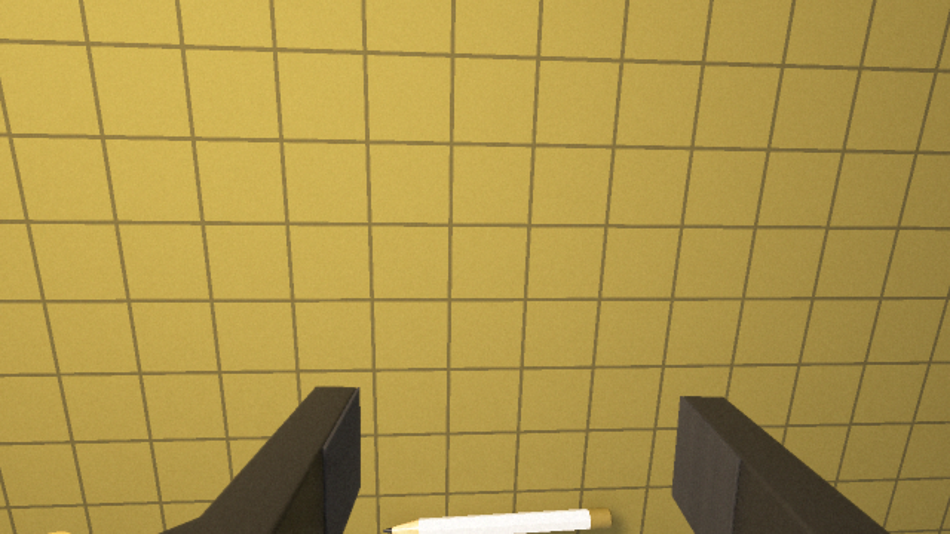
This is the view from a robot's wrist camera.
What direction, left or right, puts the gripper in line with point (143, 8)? Left
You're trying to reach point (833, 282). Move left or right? Right
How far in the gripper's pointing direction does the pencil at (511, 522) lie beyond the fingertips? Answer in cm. Roughly 13.4 centimeters
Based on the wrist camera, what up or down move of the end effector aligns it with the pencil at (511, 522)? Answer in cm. Down: 10.5 centimeters
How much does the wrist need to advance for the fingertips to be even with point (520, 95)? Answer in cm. Roughly 11.7 centimeters
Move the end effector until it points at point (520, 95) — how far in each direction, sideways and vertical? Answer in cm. Right: 0.8 centimeters, up: 8.2 centimeters
